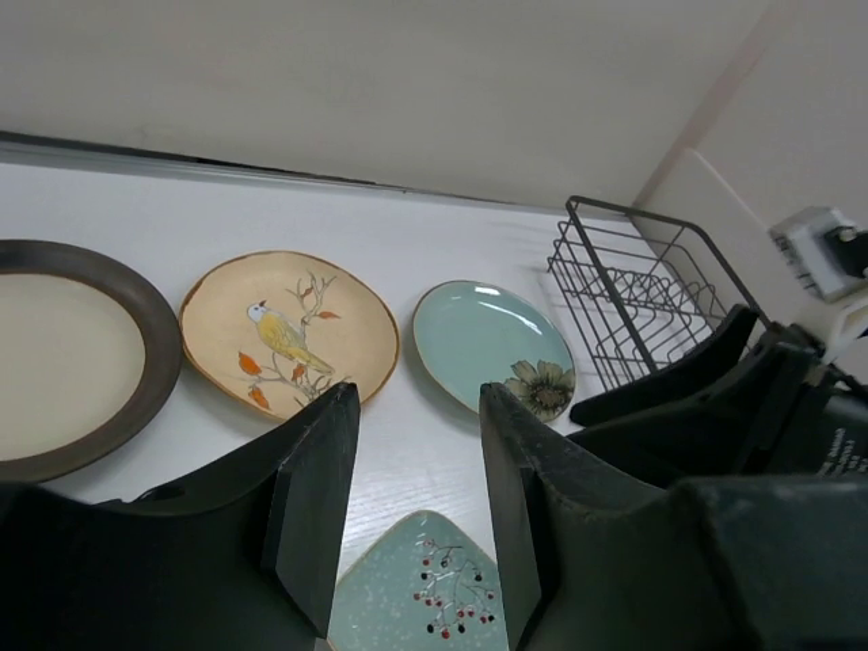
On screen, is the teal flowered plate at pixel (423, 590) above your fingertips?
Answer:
No.
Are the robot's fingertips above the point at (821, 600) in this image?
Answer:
Yes.
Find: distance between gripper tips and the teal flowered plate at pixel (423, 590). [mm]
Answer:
309 millimetres.
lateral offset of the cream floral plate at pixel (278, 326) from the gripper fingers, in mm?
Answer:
Left by 144 millimetres.
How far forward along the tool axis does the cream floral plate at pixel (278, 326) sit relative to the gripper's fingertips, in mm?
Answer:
240 millimetres.
